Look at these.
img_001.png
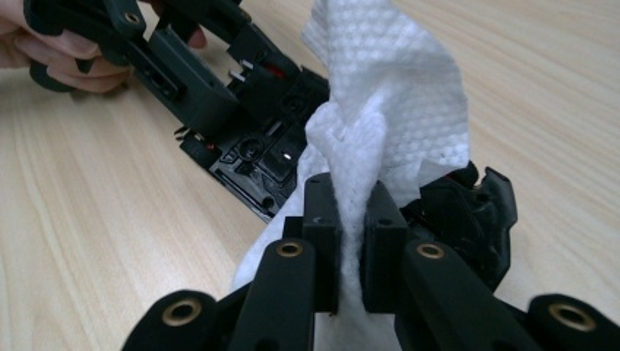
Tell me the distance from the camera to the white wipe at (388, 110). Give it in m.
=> 0.09 meters.
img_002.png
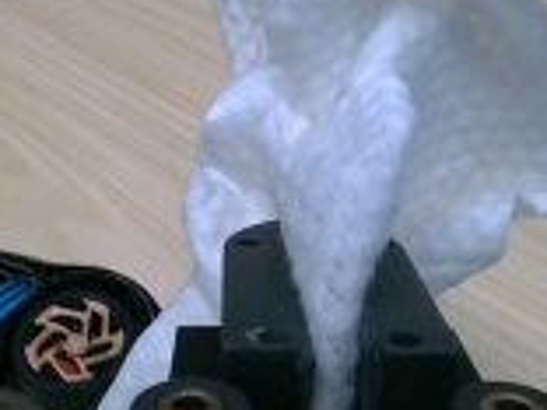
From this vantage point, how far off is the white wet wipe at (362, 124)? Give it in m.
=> 0.09 meters.
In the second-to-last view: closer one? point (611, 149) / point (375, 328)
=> Point (375, 328).
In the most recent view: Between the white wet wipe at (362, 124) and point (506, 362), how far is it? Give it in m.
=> 0.14 meters.
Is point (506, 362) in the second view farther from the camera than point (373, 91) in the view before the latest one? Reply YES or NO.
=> YES.
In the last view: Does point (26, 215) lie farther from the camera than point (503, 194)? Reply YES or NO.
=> YES.
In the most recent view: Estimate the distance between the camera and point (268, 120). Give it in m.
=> 0.11 meters.
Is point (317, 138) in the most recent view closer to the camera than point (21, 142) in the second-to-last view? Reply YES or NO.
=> YES.
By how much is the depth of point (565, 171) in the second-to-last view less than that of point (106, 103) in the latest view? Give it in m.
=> 0.13 meters.
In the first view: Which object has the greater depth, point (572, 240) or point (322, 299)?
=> Point (572, 240).
